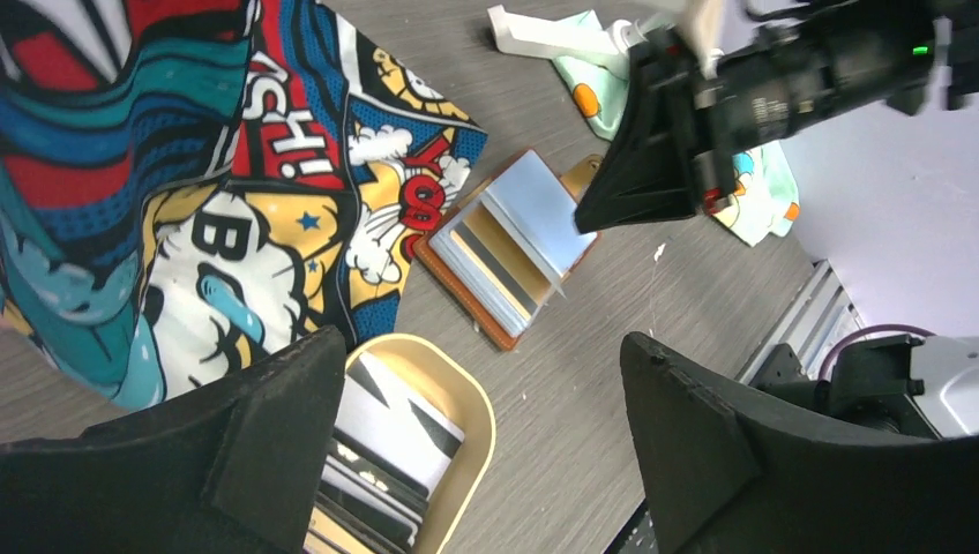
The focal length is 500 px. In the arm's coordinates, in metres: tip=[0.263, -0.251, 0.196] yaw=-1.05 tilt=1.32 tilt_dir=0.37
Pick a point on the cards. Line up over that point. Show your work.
Cards: at (387, 421)
Spot straight below the gripper: (327, 414)
Gap right in the picture ~ 0.032 m
Gap up in the picture ~ -0.004 m
Picture right, in the arm's axes = (cos(yaw), sin(yaw)) = (cos(-1.05), sin(-1.05)) = (0.498, -0.867)
Picture up, in the arm's axes = (-sin(yaw), cos(yaw)) = (0.867, 0.498)
Move = gap right * picture right + gap up * picture up = 0.032 * (0.498, -0.867) + (-0.004) * (0.867, 0.498) = (0.012, -0.030) m
Target = tip + move = (0.263, -0.251) + (0.012, -0.030) = (0.275, -0.281) m
Distance to move = sqrt(0.012**2 + (-0.030)**2) = 0.032 m
Already lined up (within 0.02 m)? 0.032 >= 0.02, so no
